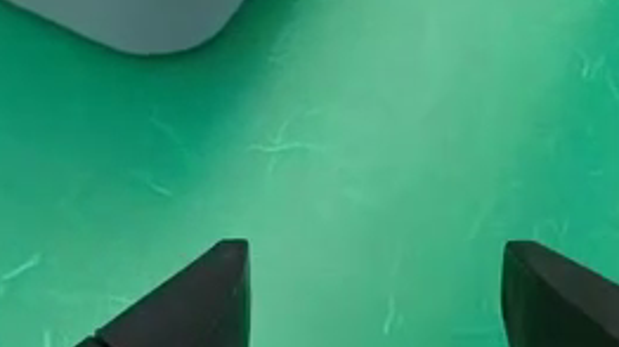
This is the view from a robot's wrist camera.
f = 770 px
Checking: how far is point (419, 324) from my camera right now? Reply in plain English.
Approximately 31.3 cm.
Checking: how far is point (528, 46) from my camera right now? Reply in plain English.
Approximately 41.0 cm.
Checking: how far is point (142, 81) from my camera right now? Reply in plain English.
Approximately 35.6 cm.
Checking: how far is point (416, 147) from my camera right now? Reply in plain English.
Approximately 36.1 cm.
